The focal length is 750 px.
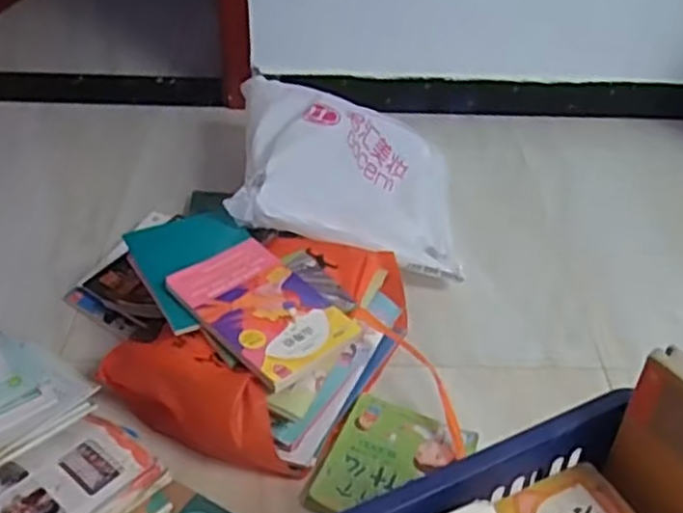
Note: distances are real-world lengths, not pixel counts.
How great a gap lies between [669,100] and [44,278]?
1.394m

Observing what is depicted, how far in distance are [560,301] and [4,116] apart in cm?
121.3

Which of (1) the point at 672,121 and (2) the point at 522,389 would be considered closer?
(2) the point at 522,389

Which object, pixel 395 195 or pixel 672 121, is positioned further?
pixel 672 121

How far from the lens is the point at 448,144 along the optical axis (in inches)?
65.98

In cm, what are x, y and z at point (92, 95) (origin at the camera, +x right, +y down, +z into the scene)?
(-61.0, -39.3, 182.9)

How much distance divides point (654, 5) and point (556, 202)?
51.6 cm

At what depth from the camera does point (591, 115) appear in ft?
5.651

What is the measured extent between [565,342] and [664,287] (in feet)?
0.805

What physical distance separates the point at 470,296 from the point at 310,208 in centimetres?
31.3

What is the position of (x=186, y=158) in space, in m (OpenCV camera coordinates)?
(-0.311, -0.197, 1.502)

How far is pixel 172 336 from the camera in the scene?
0.956m

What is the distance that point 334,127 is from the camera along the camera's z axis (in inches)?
49.07

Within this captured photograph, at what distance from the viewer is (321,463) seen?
3.091ft

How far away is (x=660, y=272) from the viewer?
131.0 cm

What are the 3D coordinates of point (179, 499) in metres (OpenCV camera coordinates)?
(-0.193, 0.292, 0.895)

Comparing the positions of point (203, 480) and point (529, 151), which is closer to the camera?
point (203, 480)

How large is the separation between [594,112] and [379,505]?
53.77 inches

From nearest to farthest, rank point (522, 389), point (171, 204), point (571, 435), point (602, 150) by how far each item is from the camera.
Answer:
point (571, 435) < point (522, 389) < point (171, 204) < point (602, 150)

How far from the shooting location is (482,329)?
1185 millimetres

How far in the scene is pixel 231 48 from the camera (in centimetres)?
157.2

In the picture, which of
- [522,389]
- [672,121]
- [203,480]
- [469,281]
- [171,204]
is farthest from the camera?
[672,121]

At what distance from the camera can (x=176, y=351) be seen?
0.942 meters
